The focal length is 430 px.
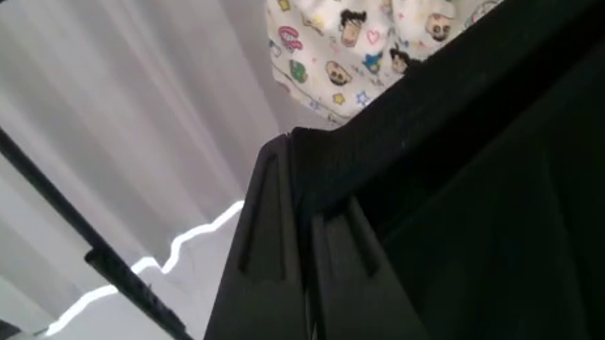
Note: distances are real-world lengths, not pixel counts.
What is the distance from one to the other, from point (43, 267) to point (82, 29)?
2.821 feet

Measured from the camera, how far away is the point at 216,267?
1513mm

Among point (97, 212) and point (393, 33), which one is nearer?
point (393, 33)

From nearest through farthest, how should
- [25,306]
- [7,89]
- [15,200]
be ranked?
[7,89] < [15,200] < [25,306]

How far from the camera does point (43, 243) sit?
136.6 centimetres

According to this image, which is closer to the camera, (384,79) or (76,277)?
(384,79)

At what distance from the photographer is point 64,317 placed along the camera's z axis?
1.52 metres

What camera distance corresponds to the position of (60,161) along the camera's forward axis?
124.9cm

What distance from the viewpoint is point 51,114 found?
3.840 feet

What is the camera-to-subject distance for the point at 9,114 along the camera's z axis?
1110 millimetres

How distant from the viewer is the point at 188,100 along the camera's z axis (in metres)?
1.36

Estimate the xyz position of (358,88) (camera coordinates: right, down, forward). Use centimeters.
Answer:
(9.8, -14.7, 77.9)

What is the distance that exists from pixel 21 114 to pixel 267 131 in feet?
2.63

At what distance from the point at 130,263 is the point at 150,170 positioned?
389 millimetres

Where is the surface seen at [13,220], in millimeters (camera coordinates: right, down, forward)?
(-935, 165, 1273)

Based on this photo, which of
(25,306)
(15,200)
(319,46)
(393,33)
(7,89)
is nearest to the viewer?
(393,33)

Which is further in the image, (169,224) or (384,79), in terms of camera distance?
(169,224)

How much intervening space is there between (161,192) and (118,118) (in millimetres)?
337

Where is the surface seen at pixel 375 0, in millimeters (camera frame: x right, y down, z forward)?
(107, -254, 645)

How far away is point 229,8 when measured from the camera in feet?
4.17

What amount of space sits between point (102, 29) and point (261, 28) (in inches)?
19.12

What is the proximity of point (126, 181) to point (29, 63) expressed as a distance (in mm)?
489

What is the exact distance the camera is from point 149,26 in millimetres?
1186
